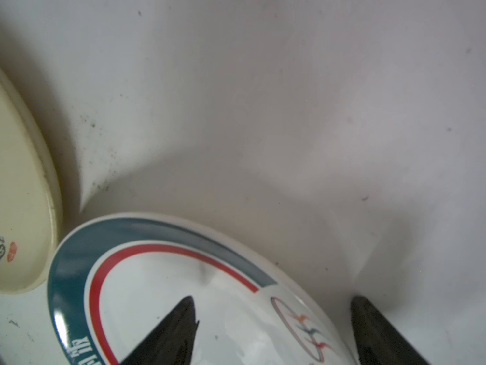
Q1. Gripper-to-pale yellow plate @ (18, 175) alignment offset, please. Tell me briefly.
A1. About 0.132 metres left and 0.039 metres up.

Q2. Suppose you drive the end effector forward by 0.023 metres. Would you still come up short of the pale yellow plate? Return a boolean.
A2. True

